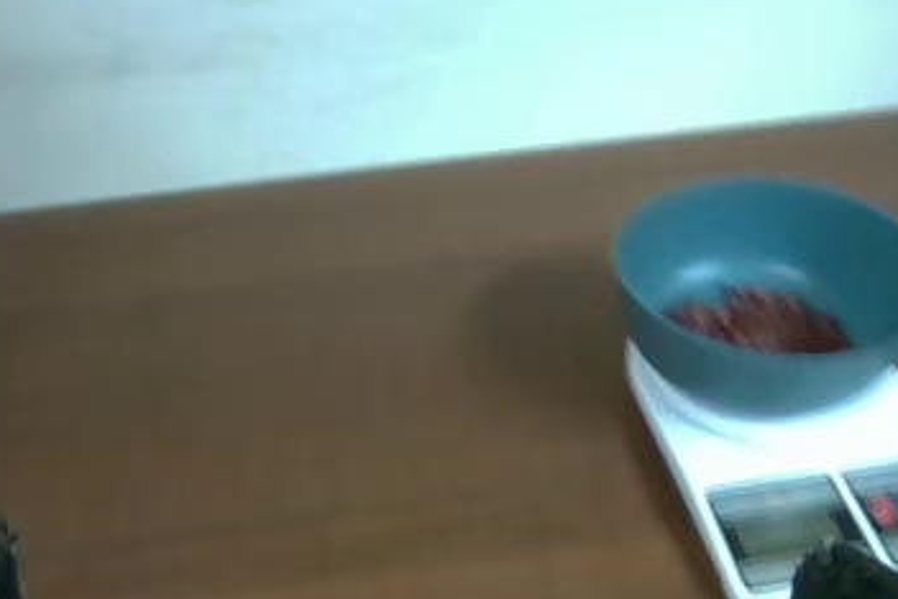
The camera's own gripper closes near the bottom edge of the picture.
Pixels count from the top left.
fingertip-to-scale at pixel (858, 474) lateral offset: Right: 23 centimeters.
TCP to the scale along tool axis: 27 centimeters.
